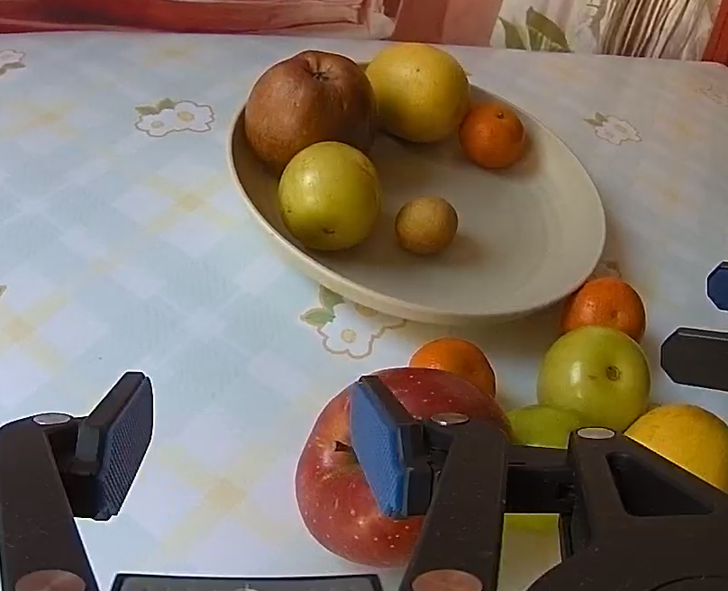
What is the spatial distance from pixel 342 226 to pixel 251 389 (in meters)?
0.08

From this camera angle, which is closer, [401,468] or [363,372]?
[401,468]

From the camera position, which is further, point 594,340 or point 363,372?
point 363,372

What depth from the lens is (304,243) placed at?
0.29m

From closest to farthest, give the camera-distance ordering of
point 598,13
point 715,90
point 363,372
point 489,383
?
point 489,383 → point 363,372 → point 715,90 → point 598,13

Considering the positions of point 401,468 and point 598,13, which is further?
point 598,13

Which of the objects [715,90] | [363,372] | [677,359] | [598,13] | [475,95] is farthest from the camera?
[598,13]

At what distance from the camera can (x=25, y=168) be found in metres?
0.30

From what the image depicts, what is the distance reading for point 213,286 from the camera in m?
0.28

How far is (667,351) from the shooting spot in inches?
8.17

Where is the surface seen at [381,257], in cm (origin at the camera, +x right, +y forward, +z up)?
(0.8, 31.0, 1.7)

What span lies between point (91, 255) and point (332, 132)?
0.399ft

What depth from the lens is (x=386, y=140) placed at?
0.37 meters

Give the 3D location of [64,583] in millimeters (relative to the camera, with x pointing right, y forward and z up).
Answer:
(-29, 60, -30)

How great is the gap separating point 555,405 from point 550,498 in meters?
0.16

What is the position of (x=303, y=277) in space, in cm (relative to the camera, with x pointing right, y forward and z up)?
(-2.7, 29.8, 0.8)

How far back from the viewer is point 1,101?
0.34 m

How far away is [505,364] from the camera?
0.29 m

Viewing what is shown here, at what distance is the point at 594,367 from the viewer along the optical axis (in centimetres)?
24.5

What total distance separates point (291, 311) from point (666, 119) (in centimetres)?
37.5

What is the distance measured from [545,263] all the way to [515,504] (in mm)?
241

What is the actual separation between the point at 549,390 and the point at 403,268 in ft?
0.30

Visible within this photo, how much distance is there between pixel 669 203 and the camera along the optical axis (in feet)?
1.33
